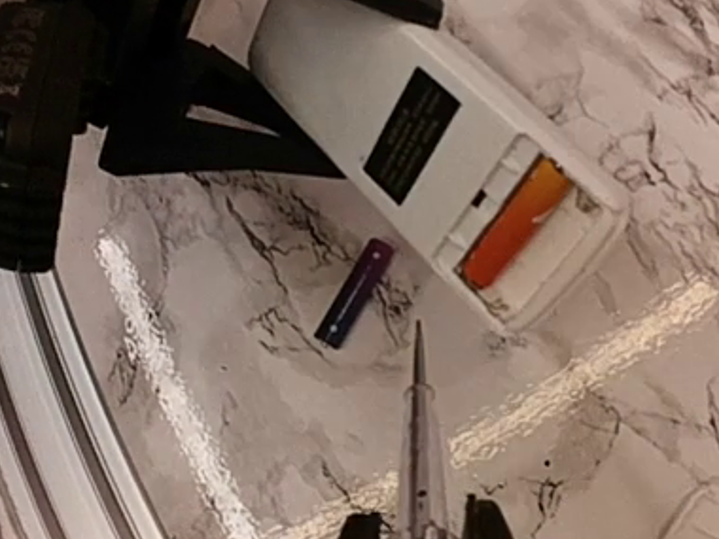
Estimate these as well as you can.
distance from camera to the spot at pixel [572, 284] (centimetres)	16.7
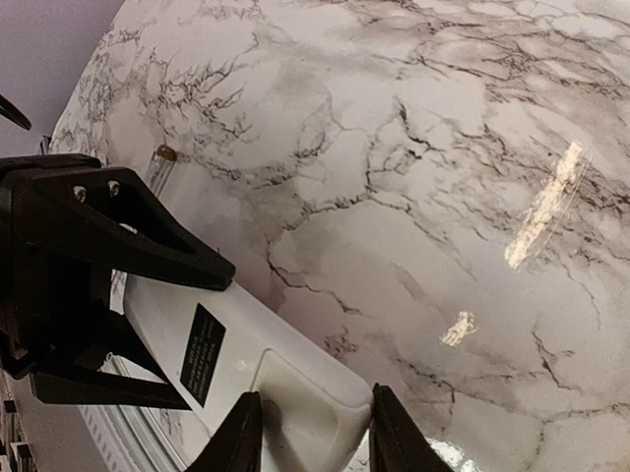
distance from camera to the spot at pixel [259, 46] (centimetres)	20.0
